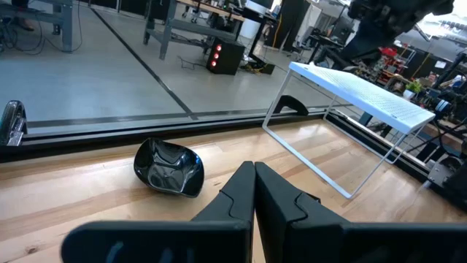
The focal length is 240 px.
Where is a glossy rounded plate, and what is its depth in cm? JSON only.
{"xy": [168, 166], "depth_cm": 29.8}
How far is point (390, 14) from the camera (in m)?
0.380
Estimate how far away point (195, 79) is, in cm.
315.2
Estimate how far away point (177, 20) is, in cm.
341.5
